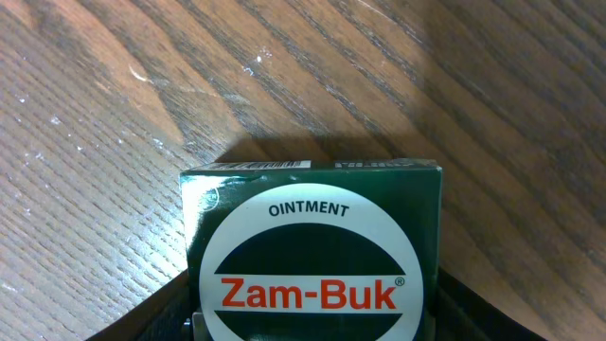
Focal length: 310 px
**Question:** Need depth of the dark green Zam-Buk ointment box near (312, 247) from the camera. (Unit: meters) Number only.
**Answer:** 0.074

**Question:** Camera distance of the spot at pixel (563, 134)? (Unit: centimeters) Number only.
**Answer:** 9.3

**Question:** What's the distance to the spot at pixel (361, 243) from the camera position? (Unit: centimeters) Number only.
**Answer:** 7.3

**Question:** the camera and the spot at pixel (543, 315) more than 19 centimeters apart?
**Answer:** No.

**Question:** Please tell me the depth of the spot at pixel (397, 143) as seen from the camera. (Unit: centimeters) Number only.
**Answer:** 9.6

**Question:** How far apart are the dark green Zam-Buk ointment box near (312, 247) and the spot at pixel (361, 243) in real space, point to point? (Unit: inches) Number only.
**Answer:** 0.5

